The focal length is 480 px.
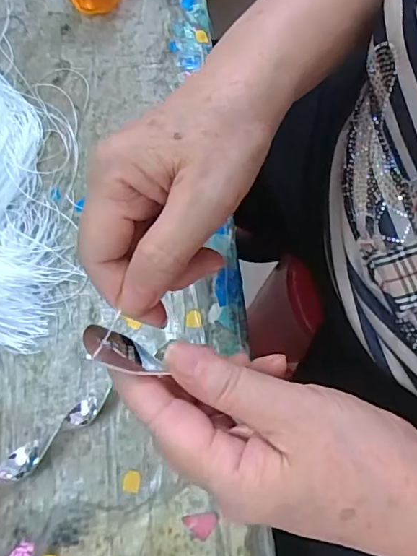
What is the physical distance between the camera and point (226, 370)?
0.664 feet

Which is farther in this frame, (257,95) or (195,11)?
(195,11)

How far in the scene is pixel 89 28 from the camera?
37.1 cm

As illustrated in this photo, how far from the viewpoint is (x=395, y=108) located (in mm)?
220

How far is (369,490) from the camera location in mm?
176

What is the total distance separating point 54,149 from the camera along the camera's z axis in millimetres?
353

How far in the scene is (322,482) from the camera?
0.585 ft

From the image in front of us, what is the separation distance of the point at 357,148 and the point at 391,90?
0.07m

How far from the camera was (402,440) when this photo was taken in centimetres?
18.9

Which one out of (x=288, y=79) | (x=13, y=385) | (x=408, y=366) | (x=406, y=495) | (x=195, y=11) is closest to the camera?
(x=406, y=495)

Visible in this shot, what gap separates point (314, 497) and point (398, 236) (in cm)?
14.2

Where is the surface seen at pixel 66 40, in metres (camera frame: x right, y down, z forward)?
(-0.114, -0.193, 0.370)

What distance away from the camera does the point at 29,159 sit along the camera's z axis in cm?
34.6

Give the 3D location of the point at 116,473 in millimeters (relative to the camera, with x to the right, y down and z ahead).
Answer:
(-54, 113, 309)

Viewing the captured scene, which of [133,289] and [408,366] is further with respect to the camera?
[408,366]

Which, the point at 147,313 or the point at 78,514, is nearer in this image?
the point at 147,313

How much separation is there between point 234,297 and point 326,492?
16.2cm

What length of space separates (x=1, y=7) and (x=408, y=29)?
336 millimetres

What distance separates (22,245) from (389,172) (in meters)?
0.24

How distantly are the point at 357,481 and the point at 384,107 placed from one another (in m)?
0.17

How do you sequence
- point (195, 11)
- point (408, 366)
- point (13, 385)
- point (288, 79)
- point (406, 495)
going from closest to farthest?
point (406, 495) → point (288, 79) → point (408, 366) → point (13, 385) → point (195, 11)

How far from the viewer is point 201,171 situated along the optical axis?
0.18m

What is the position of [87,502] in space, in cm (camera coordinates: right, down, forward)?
(-7.0, 12.9, 30.8)
